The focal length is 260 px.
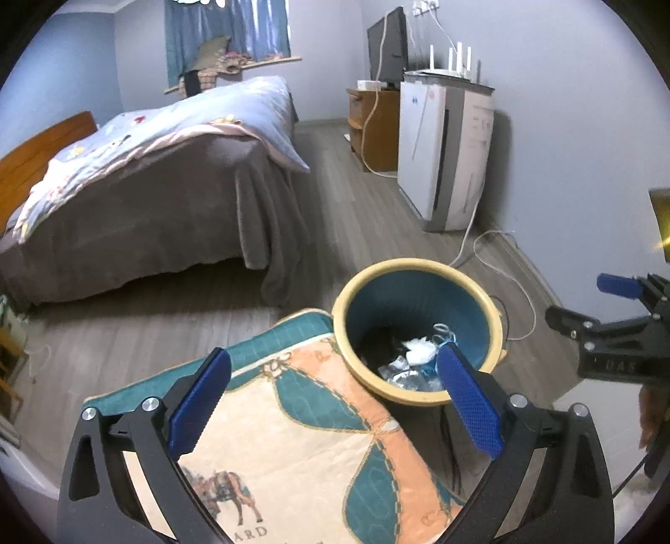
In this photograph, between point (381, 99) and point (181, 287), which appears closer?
point (181, 287)

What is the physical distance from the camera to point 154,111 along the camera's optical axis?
132.9 cm

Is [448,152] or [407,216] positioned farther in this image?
[407,216]

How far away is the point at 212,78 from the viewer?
1.972 metres

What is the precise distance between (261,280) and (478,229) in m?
0.886

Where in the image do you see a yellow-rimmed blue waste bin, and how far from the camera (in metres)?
[414, 264], 0.441 metres

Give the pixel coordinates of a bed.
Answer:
(146,200)

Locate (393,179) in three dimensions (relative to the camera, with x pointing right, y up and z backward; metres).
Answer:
(0.326, 0.544, -1.349)

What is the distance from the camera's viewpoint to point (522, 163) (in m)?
0.637

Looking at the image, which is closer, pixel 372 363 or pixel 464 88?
pixel 372 363

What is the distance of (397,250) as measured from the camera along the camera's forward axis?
2.914 ft

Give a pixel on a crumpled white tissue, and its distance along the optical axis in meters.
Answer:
(418,349), 0.463 meters

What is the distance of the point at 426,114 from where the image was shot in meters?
0.719

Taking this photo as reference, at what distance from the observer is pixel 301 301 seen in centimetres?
74.2

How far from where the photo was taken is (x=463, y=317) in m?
0.420

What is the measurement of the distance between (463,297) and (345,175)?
1194 mm

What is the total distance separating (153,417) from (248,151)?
569 millimetres

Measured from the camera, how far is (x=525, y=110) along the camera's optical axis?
0.531m

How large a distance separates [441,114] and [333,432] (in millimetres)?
863

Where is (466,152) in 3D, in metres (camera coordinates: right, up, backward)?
(0.453, 0.430, -0.734)
